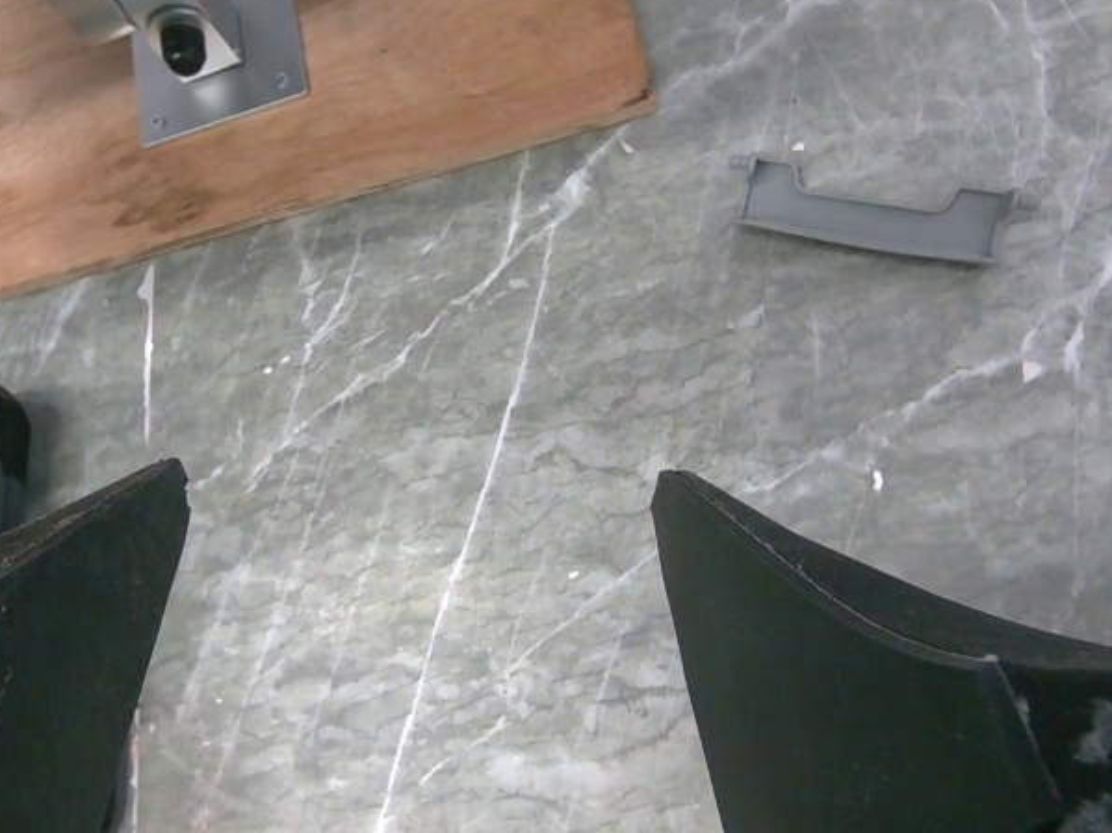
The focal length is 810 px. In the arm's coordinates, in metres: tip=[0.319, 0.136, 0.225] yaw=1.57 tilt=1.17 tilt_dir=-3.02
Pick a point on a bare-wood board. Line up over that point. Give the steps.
Bare-wood board: pixel (468, 36)
Going straight down, the gripper lands at: (575, 559)
Gap right in the picture ≈ -0.040 m
Gap up in the picture ≈ 0.261 m
Picture right, in the arm's axes = (cos(yaw), sin(yaw)) = (cos(1.57), sin(1.57)) = (0.001, 1.000)
Picture up, in the arm's axes = (-sin(yaw), cos(yaw)) = (-1.000, 0.001)
Move = gap right * picture right + gap up * picture up = -0.040 * (0.001, 1.000) + 0.261 * (-1.000, 0.001) = (-0.261, -0.040) m
Goal = tip + move = (0.319, 0.136) + (-0.261, -0.040) = (0.058, 0.096) m
Length of the move = sqrt((-0.261)^2 + (-0.040)^2) = 0.264 m
Lined up to begin with (within 0.02 m)? 0.264 >= 0.02, so no
